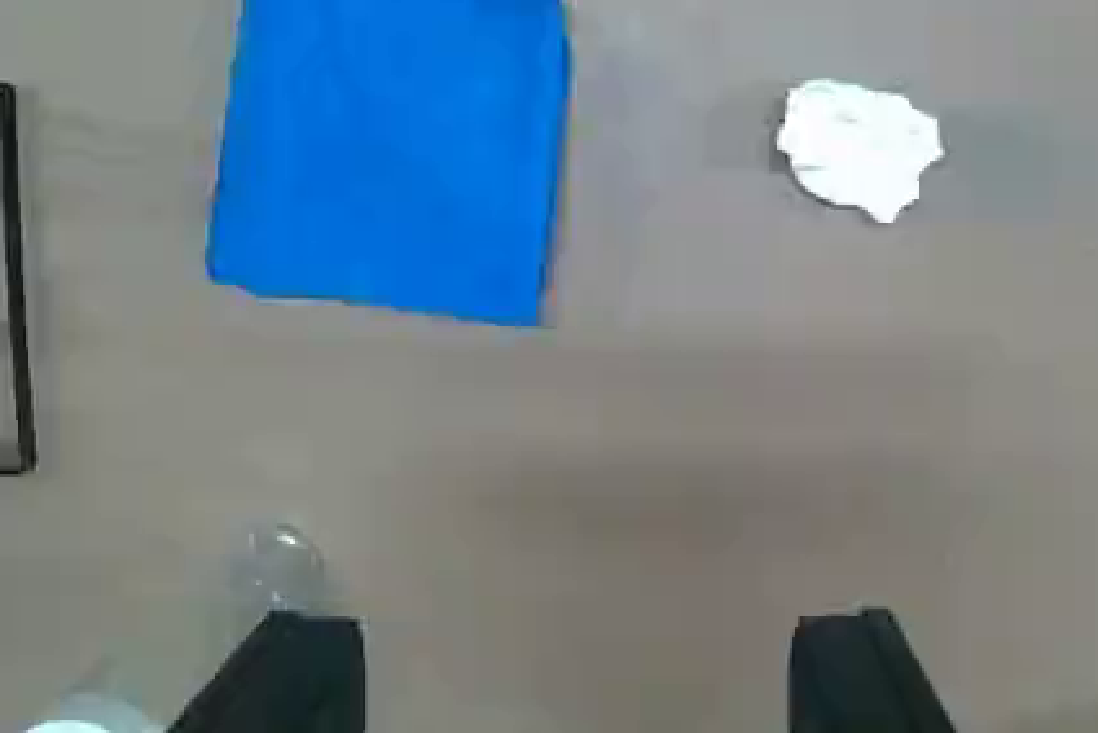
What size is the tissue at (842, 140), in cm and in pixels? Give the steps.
True size ~ 8.4 cm
Endpoints: (781, 117), (923, 171)
Size in the image = sqrt((923 - 781)**2 + (171 - 117)**2) = 152 px
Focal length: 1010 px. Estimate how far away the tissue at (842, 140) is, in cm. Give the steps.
Distance from the camera = focal length * true size / size in the image = 1010 * 8.4 / 152 = 55.8 cm
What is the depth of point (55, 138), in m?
0.562
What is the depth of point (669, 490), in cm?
59.6
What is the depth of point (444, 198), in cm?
55.5
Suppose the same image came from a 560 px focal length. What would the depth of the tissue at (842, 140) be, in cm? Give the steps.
Distance from the camera = focal length * true size / size in the image = 560 * 8.4 / 152 = 30.9 cm
